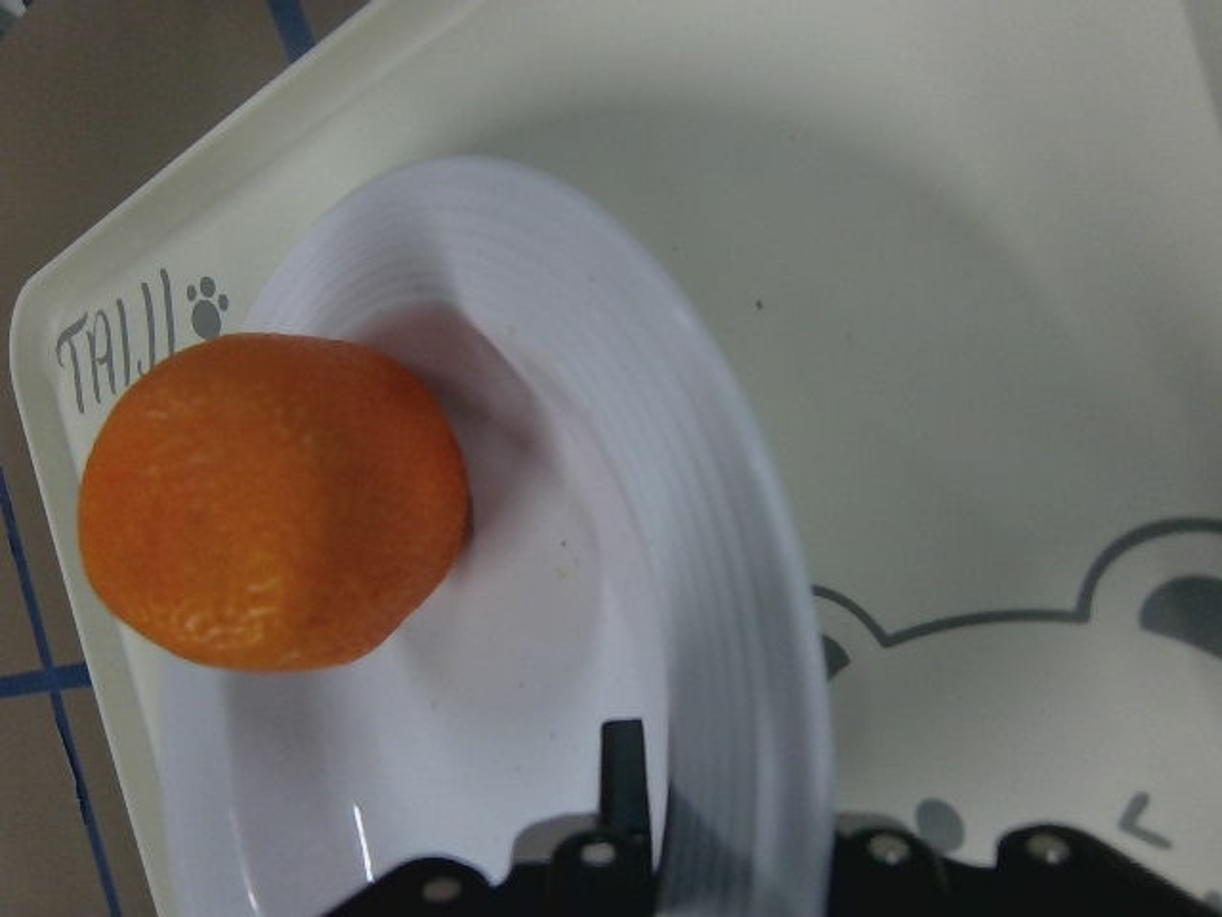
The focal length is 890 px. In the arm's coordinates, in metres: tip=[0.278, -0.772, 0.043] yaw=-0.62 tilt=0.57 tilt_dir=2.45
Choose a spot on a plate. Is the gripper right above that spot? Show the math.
Plate: at (631, 577)
Going straight down, the gripper lands at: (680, 778)
Error right in the picture ≈ -0.021 m
Error up in the picture ≈ 0.032 m
Picture right, in the arm's axes = (cos(yaw), sin(yaw)) = (cos(-0.62), sin(-0.62)) = (0.814, -0.581)
Picture up, in the arm's axes = (-sin(yaw), cos(yaw)) = (0.581, 0.814)
Move = error right × picture right + error up × picture up = -0.021 × (0.814, -0.581) + 0.032 × (0.581, 0.814) = (0.001, 0.038) m
Goal = tip + move = (0.278, -0.772) + (0.001, 0.038) = (0.279, -0.734) m
Length of the move = √(0.001² + 0.038²) = 0.038 m
Lined up (within 0.02 m)? 0.038 ≥ 0.02, so no
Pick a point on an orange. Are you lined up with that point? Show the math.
Orange: at (273, 488)
Going straight down, the gripper lands at: (680, 778)
Error right in the picture ≈ -0.058 m
Error up in the picture ≈ 0.055 m
Picture right, in the arm's axes = (cos(yaw), sin(yaw)) = (cos(-0.62), sin(-0.62)) = (0.814, -0.581)
Picture up, in the arm's axes = (-sin(yaw), cos(yaw)) = (0.581, 0.814)
Move = error right × picture right + error up × picture up = -0.058 × (0.814, -0.581) + 0.055 × (0.581, 0.814) = (-0.015, 0.078) m
Goal = tip + move = (0.278, -0.772) + (-0.015, 0.078) = (0.263, -0.694) m
Length of the move = √((-0.015)² + 0.078²) = 0.079 m
Lined up (within 0.02 m)? 0.079 ≥ 0.02, so no
